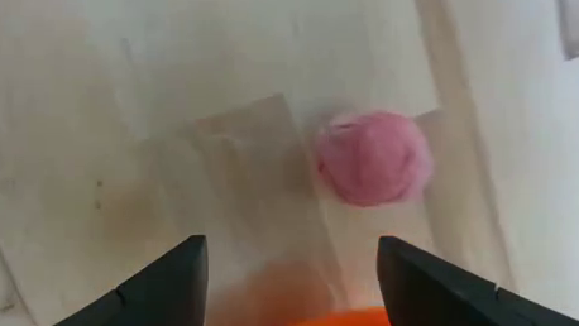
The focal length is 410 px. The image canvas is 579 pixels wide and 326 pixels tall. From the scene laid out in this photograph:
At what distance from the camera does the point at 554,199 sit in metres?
0.139

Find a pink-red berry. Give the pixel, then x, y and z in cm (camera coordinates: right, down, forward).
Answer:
(371, 157), at (2.0, -0.1, 10.3)

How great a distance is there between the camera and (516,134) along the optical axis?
0.132 m

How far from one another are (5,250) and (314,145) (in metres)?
0.089

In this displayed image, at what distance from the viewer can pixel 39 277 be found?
0.108 meters

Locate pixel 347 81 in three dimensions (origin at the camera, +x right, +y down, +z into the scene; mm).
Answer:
(16, -23, 118)

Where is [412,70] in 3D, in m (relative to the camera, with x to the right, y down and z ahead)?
(0.035, -0.026, 0.122)

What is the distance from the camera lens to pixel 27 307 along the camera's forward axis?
10.8cm

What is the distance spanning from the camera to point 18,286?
4.20 inches

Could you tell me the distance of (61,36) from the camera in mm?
101

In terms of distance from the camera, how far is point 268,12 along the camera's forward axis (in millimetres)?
111

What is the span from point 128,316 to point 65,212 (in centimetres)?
5.9

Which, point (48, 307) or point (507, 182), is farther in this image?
point (507, 182)

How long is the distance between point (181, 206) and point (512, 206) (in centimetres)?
10.4

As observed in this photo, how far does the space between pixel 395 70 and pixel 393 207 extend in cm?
4.1

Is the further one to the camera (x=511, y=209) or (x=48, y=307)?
(x=511, y=209)

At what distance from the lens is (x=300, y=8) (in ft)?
0.369
